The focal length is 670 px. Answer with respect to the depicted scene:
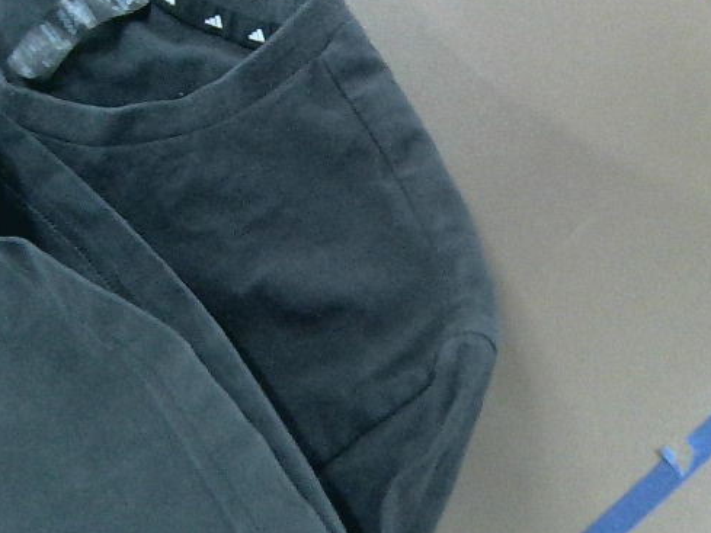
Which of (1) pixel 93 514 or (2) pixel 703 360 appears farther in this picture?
(2) pixel 703 360

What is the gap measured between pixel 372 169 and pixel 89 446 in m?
0.131

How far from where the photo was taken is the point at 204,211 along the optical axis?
0.778 ft

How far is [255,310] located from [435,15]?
127 millimetres

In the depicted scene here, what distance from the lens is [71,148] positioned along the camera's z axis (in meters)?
0.241

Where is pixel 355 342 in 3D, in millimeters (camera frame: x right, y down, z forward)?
(0, 25, 223)

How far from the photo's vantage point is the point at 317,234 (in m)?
0.232

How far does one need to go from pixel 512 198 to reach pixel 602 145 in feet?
0.118

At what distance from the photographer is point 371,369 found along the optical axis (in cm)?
22.0

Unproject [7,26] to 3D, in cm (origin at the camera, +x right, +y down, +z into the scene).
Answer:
(-13.4, -9.3, 25.2)

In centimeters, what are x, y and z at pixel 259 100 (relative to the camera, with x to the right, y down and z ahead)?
(-3.4, -5.8, 23.3)

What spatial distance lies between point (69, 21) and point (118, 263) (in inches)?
3.84

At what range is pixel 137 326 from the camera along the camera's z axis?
0.695ft

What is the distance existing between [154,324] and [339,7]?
0.124 m

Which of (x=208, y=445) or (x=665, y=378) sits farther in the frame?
(x=665, y=378)

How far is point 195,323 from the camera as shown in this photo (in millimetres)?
224

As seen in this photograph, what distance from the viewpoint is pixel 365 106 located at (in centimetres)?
23.2

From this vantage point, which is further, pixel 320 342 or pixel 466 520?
pixel 466 520

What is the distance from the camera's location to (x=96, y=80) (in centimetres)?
24.9

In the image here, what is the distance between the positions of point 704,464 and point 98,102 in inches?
9.94

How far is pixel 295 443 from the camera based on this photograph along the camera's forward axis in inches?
8.37
